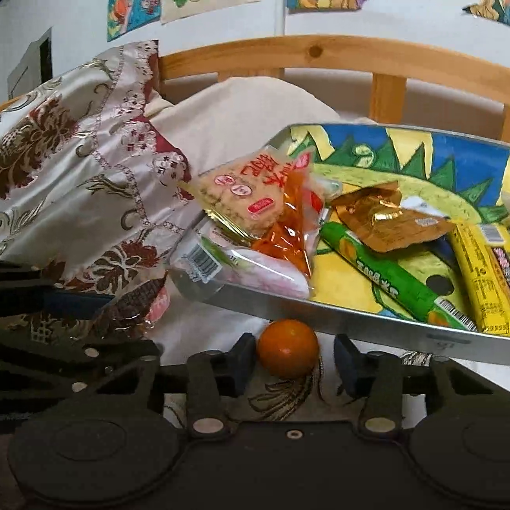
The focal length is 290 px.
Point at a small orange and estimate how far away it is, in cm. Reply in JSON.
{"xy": [288, 347], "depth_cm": 14.0}
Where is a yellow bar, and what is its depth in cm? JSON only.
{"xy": [499, 283], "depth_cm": 14.5}
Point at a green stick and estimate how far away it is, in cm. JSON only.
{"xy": [390, 274], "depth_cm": 17.4}
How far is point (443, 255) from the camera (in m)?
0.193
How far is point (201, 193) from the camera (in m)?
0.204
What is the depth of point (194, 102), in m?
0.332
